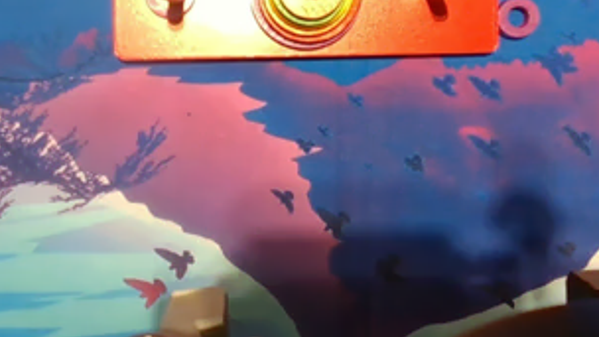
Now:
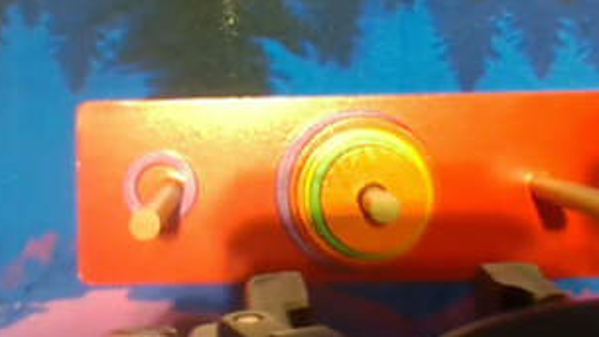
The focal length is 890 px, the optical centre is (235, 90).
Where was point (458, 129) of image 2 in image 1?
out of view
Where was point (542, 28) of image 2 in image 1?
out of view
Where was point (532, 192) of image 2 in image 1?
out of view
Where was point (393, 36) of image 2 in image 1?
out of view
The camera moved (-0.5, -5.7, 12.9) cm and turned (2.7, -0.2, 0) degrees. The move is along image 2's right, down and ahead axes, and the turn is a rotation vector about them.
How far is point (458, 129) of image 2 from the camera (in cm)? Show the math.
In image 1: out of view, so can't triangulate
Depth ≈ 28.8 cm
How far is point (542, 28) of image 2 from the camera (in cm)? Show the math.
In image 1: out of view, so can't triangulate
Depth ≈ 29.7 cm
